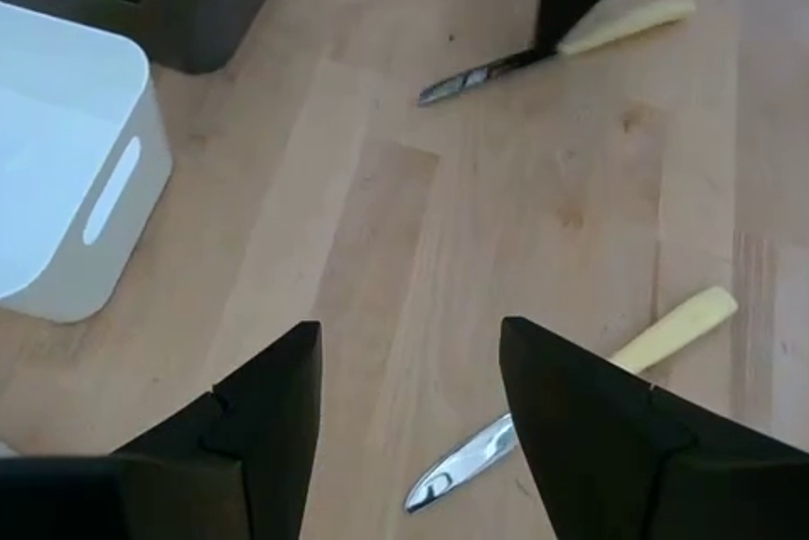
Sliding the pale yellow handle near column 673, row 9 straight sideways out of the frame, which way is the longer trip, right or left?
Answer:
left
Moving the pale yellow handle which way, right or left, would make it more off-centre in the picture?
Answer:
right
